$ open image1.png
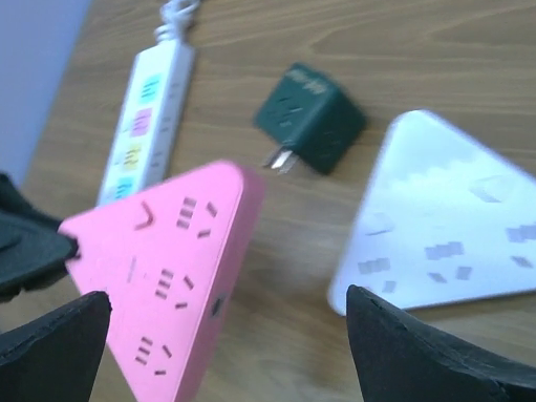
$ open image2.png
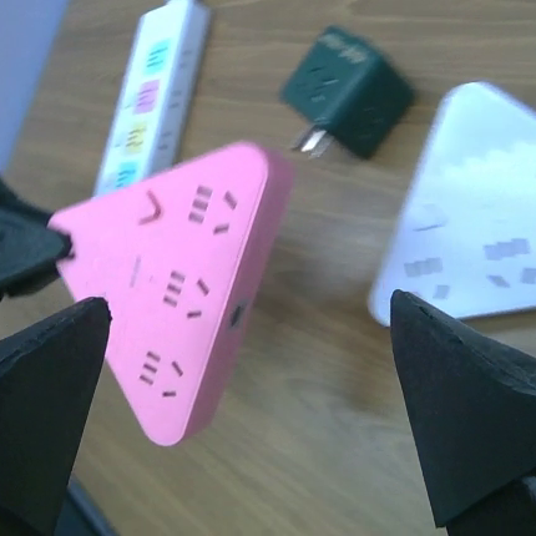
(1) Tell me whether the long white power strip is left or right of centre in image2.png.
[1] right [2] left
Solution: 2
